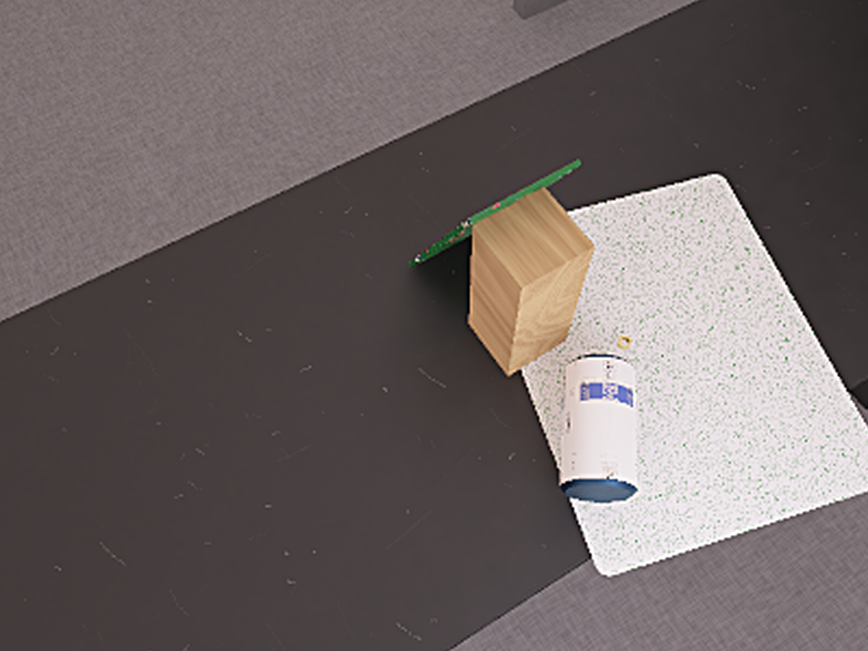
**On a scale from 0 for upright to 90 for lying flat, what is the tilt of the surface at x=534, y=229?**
90°

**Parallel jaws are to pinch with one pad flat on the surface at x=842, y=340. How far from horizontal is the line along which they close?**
90°

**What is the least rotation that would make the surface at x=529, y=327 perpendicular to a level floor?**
0°

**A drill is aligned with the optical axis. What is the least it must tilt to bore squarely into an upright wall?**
62°

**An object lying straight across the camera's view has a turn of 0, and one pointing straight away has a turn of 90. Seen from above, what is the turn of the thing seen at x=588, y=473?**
84°

